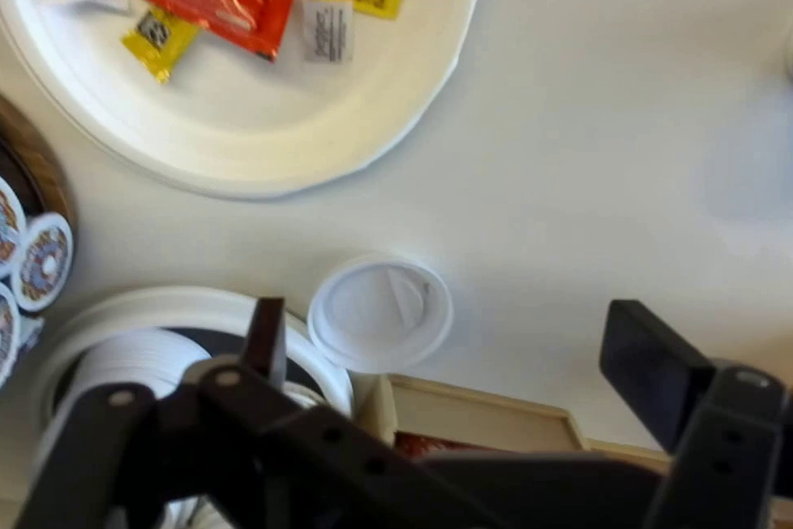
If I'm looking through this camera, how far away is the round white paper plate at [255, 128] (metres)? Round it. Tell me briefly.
It's 0.32 metres away.
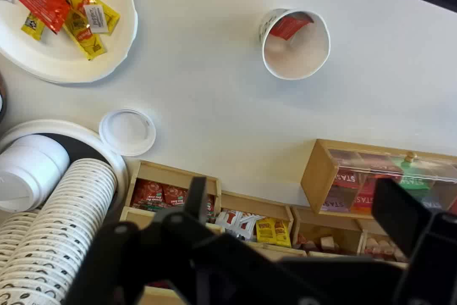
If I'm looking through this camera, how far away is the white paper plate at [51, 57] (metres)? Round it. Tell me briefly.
It's 0.47 metres away.
